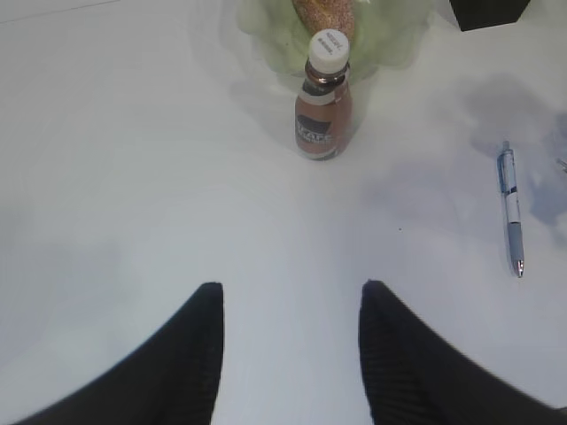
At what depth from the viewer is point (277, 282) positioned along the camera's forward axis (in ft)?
1.468

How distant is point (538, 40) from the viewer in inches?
21.01

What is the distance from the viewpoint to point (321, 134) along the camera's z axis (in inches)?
16.85

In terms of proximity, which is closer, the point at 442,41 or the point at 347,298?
the point at 347,298

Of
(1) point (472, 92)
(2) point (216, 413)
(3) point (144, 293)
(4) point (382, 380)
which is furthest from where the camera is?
(1) point (472, 92)

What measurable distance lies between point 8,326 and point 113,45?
0.348 metres

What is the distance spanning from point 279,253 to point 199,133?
0.565 ft

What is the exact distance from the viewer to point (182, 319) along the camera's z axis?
9.5cm

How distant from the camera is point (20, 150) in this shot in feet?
1.678

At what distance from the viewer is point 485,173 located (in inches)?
18.86

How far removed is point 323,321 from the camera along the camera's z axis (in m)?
0.433

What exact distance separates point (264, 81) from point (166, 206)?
19.1cm

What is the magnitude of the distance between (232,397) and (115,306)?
0.490 feet

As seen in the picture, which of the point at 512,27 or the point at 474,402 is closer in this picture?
the point at 474,402

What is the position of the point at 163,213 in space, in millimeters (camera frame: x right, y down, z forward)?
(-132, 17, 478)

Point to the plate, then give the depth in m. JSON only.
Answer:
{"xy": [390, 36], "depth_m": 0.530}

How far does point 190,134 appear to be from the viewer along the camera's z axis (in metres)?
0.510

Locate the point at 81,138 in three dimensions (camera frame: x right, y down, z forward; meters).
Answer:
(-0.237, -0.070, 0.513)
